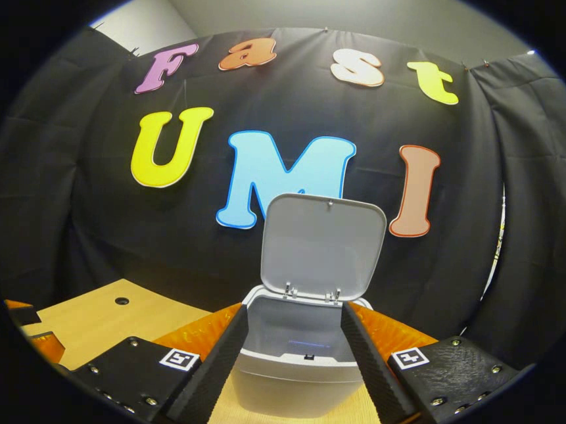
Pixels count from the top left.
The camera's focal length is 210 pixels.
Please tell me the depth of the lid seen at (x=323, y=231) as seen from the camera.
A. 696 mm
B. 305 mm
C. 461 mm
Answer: B.
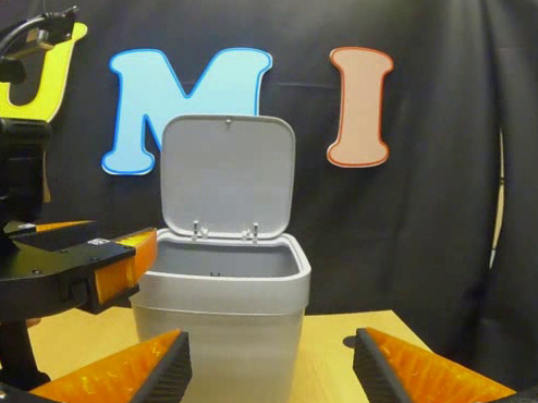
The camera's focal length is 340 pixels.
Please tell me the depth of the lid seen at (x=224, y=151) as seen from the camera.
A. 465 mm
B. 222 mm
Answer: A.
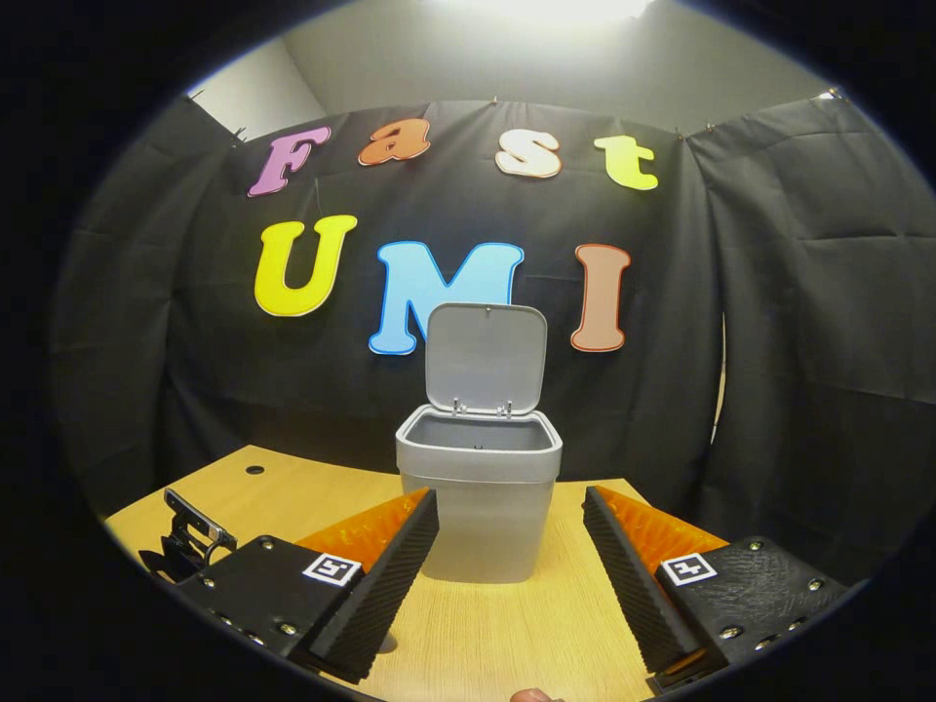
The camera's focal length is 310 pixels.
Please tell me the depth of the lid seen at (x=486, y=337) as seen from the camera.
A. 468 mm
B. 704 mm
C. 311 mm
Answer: A.
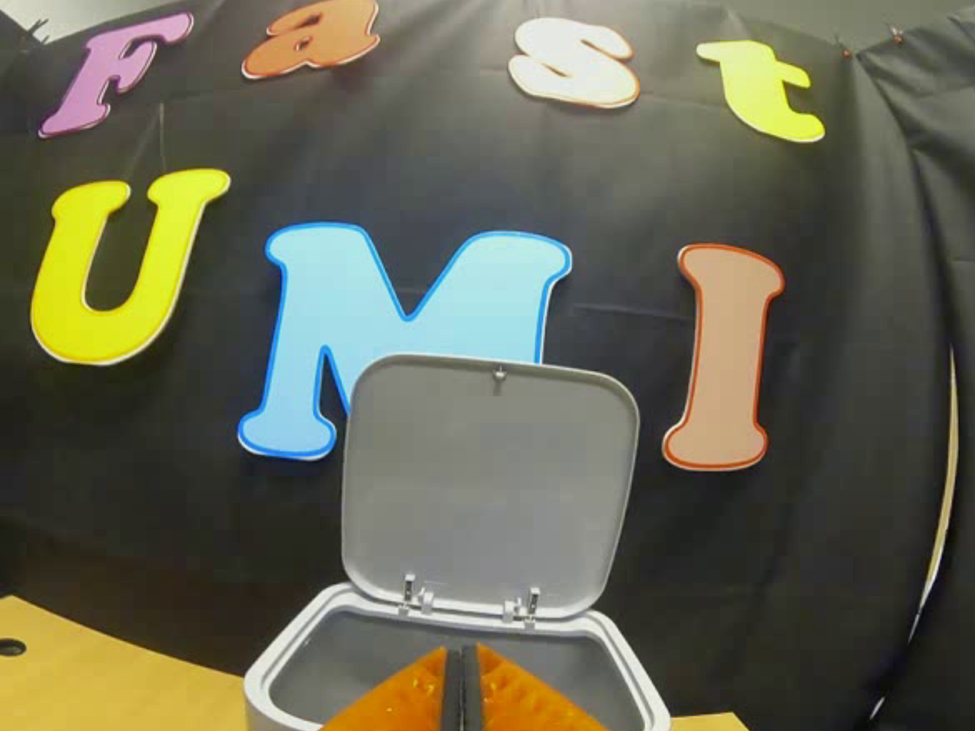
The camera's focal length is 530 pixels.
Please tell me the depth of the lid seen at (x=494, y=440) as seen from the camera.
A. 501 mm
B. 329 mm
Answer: B.
